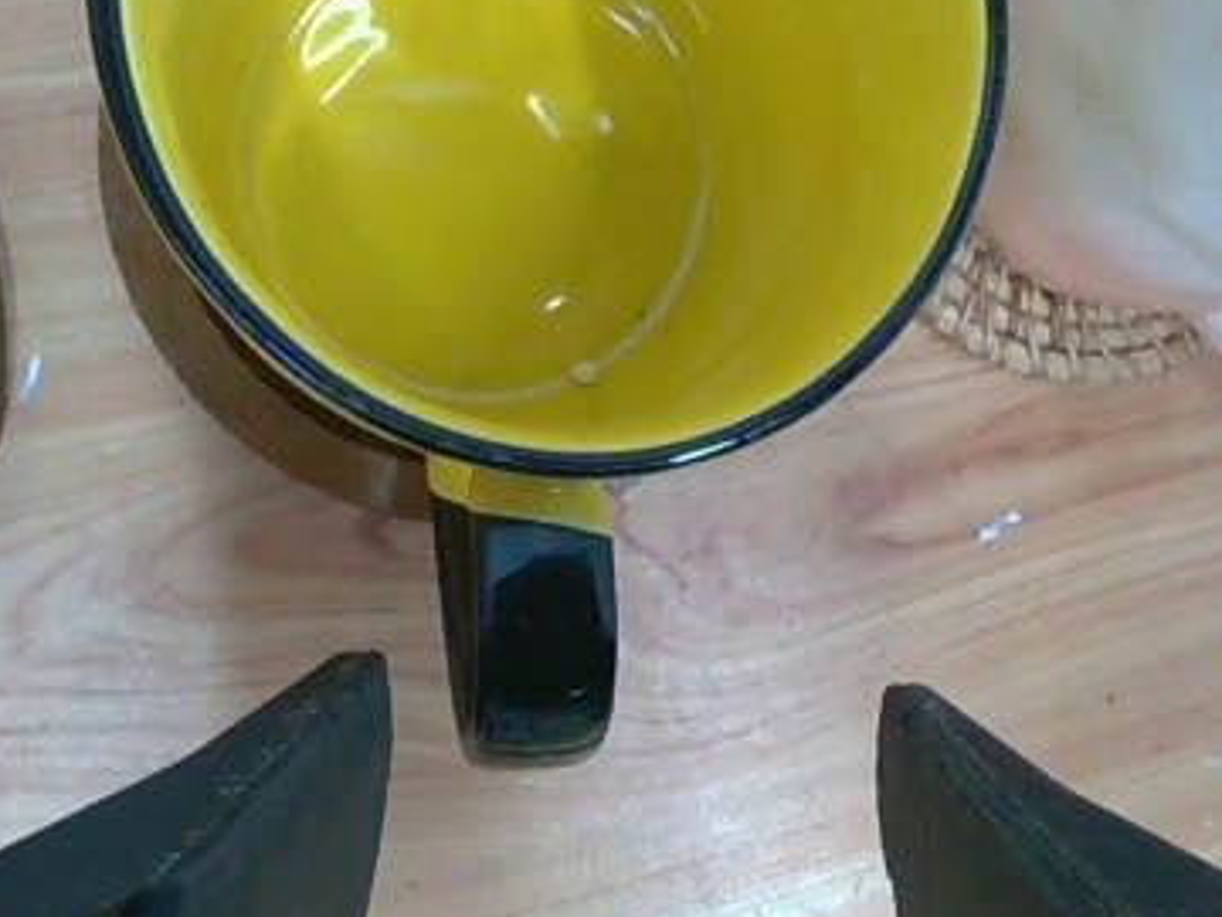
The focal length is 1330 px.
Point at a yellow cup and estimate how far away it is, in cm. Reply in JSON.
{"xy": [551, 45], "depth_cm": 20.4}
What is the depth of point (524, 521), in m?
0.135
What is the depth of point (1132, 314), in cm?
24.0
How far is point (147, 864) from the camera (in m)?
0.087
